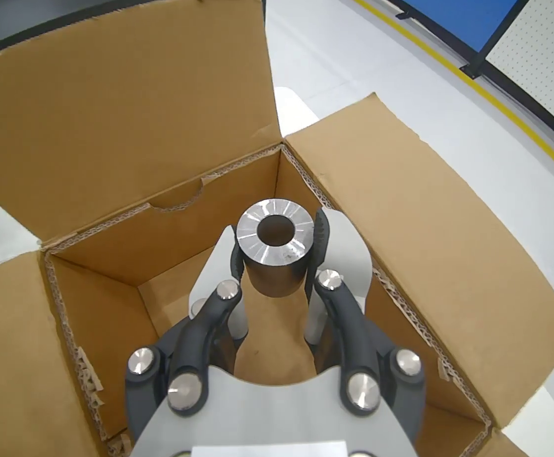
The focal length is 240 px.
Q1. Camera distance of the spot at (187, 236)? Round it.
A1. Approximately 30 cm.

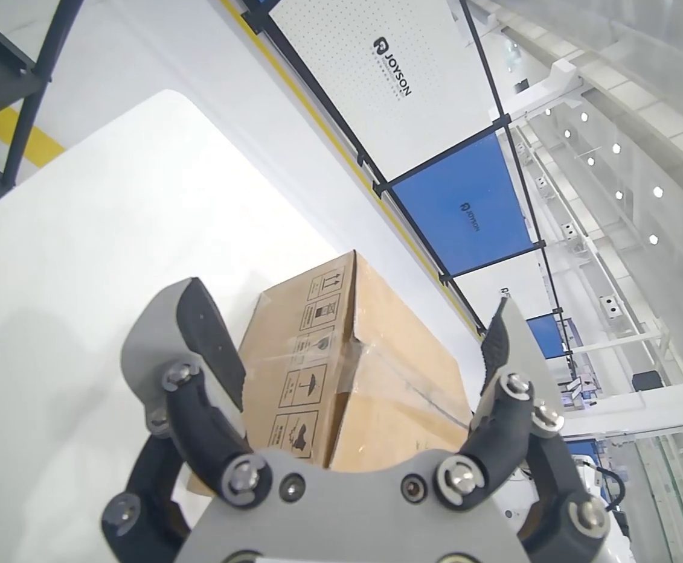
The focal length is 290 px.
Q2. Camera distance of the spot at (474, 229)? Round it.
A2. Approximately 286 cm.

